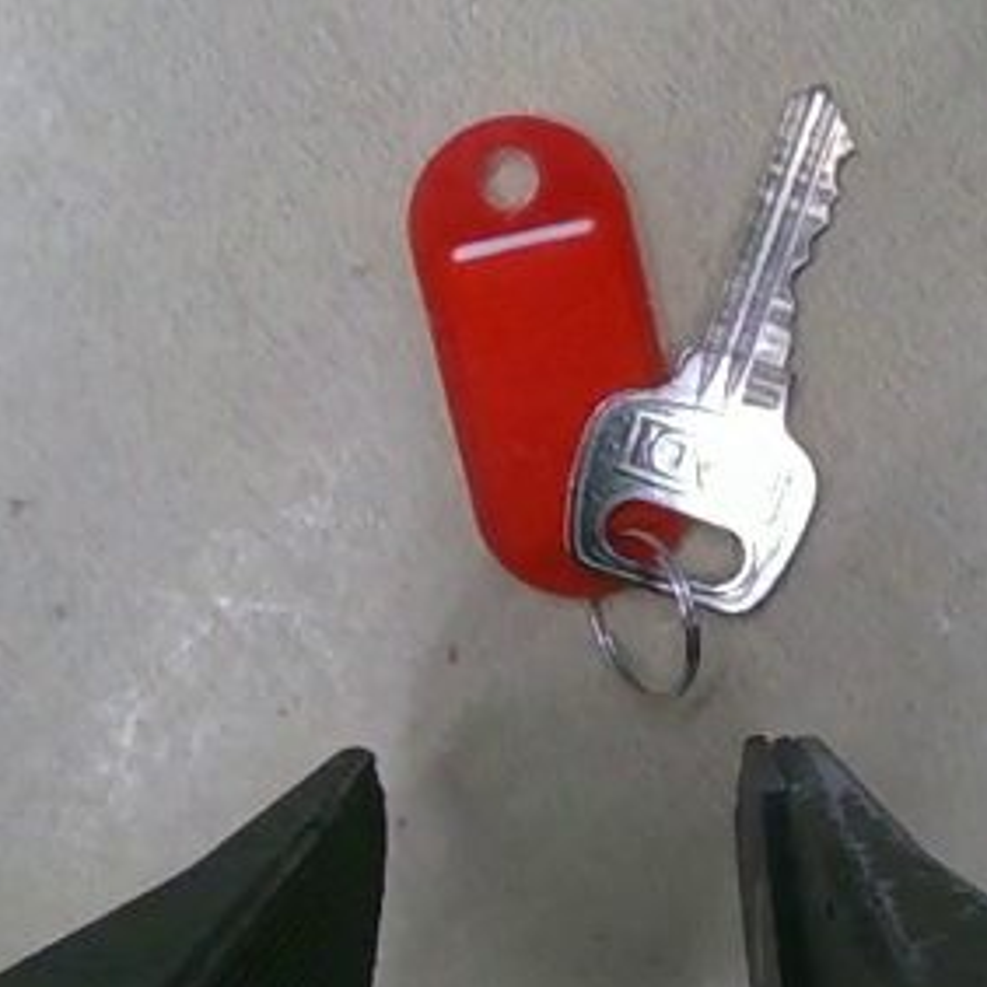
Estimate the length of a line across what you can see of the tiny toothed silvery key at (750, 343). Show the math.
Real size ≈ 5.0 cm
Edge pixels: (654, 582), (842, 118)
Size in the image = √((842 − 654)² + (582 − 118)²) = 501 px
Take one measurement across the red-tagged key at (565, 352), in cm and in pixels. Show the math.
Real size ≈ 2.2 cm
Edge pixels: (446, 381), (657, 331)
Size in the image = √((657 − 446)² + (381 − 331)²) = 217 px
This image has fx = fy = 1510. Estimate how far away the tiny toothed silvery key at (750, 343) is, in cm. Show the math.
Depth = focal length × real size / size in the image = 1510 × 5.0 / 501 = 15.1 cm
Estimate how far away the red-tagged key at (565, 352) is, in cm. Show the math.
Depth = focal length × real size / size in the image = 1510 × 2.2 / 217 = 15.3 cm
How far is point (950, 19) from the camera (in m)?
0.148
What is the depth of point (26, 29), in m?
0.149
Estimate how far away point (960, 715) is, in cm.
16.0
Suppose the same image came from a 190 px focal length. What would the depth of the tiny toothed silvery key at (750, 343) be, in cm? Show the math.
Depth = focal length × real size / size in the image = 190 × 5.0 / 501 = 1.9 cm
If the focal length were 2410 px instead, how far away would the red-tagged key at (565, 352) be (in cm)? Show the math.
Depth = focal length × real size / size in the image = 2410 × 2.2 / 217 = 24.4 cm
